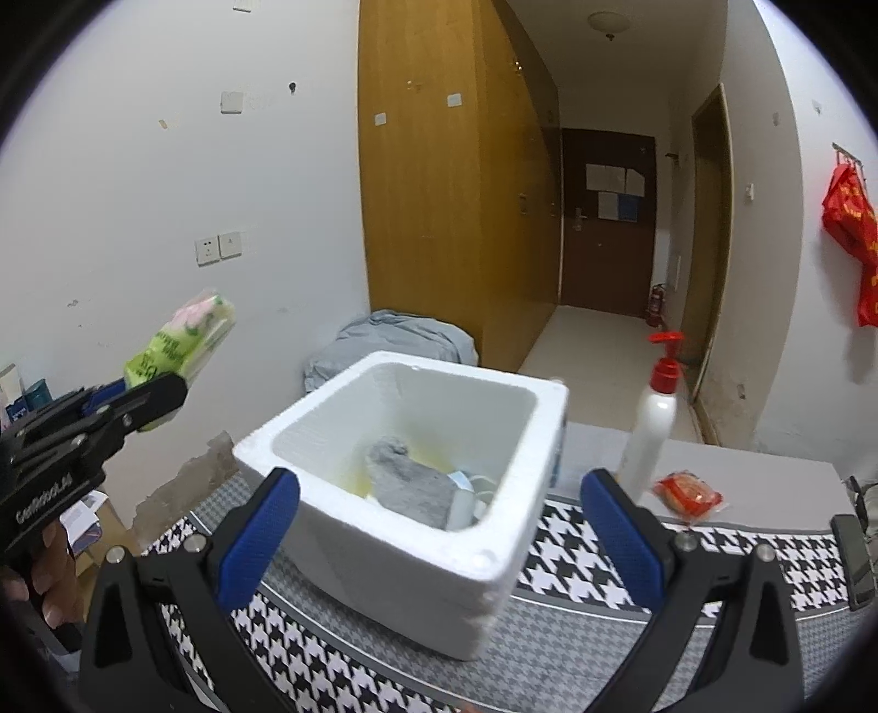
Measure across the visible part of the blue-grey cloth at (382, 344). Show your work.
Real size ≈ 65.3 cm
Opposite edges: (313, 356), (465, 331)
Size in the image = √((465 - 313)² + (356 - 331)²) = 154 px
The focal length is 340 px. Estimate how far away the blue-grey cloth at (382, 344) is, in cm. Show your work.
Depth = focal length · real size / size in the image = 340 · 65.3 / 154 = 144.2 cm
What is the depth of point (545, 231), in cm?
246.4
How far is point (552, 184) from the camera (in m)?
2.54
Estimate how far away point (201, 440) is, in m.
0.93
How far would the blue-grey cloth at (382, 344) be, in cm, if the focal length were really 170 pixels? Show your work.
Depth = focal length · real size / size in the image = 170 · 65.3 / 154 = 72.1 cm
